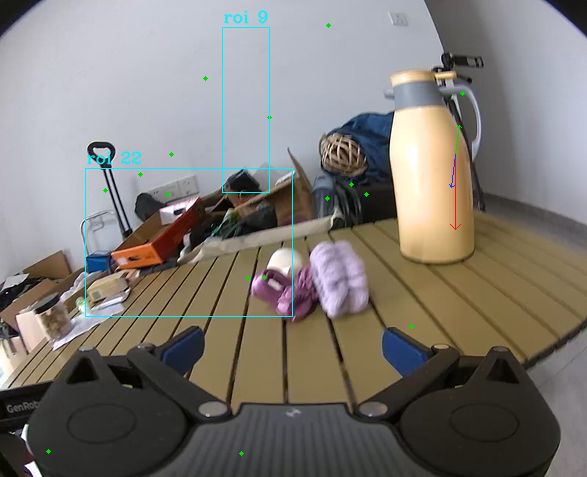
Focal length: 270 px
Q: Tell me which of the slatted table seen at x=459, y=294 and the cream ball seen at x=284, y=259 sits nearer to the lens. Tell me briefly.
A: The closer one is the slatted table.
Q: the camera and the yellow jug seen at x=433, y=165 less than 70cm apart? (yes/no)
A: yes
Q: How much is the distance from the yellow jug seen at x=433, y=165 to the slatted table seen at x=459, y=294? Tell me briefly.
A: That's roughly 18.9cm.
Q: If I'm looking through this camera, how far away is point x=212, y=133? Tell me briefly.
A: Roughly 111.0cm.
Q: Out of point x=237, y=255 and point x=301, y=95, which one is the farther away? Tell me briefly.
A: Point x=301, y=95 is the farther one.
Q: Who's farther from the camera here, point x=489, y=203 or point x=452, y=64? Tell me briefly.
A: Point x=489, y=203 is deeper.
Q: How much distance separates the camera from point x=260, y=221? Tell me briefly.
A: 75.2cm from the camera.
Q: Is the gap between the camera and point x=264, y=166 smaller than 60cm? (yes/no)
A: no
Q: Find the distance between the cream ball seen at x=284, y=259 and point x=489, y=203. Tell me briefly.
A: 283.3cm or so.
